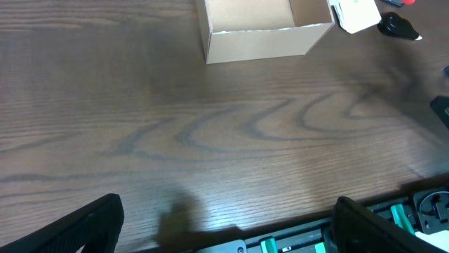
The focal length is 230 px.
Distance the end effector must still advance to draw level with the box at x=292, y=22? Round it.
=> Approx. 0.42 meters.
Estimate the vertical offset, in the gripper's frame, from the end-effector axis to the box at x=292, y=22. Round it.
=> Up by 0.06 meters.
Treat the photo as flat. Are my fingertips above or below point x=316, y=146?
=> Below.
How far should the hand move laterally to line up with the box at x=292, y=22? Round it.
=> Right by 0.13 meters.
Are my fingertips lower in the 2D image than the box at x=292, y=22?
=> Yes.
